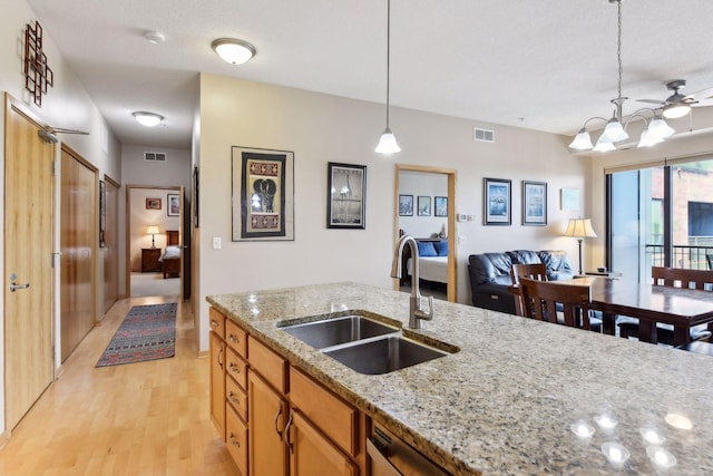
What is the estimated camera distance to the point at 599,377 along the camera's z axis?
1.01 metres

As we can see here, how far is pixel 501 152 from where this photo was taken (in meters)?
5.67

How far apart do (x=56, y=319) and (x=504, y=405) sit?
3712 mm

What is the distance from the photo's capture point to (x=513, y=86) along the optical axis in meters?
4.12

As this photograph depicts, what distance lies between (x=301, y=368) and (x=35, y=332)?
8.43ft

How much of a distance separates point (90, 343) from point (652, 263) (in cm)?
775

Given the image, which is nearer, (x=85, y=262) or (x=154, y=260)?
(x=85, y=262)

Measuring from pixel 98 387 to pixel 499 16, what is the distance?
4.19 m

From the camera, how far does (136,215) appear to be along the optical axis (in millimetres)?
10328

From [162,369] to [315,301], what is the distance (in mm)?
2218

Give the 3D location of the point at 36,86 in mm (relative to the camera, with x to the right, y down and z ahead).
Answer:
(-2270, -1074, 2688)

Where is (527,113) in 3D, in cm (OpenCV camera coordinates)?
(228, -167, 507)

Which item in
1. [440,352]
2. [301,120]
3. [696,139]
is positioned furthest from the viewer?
[696,139]

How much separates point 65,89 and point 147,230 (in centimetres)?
765

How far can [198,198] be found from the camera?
12.9ft

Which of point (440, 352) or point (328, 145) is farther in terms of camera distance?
point (328, 145)

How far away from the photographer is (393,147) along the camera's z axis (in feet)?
8.93

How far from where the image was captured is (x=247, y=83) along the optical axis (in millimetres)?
3900

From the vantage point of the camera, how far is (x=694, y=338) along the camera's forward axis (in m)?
2.46

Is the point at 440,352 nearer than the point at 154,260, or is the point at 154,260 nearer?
the point at 440,352

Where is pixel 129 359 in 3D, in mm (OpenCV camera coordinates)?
(-2191, 1174, 3666)

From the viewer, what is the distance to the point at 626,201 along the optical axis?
244 inches

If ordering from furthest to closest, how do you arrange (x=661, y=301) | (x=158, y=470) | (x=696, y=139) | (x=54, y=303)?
(x=696, y=139)
(x=54, y=303)
(x=661, y=301)
(x=158, y=470)
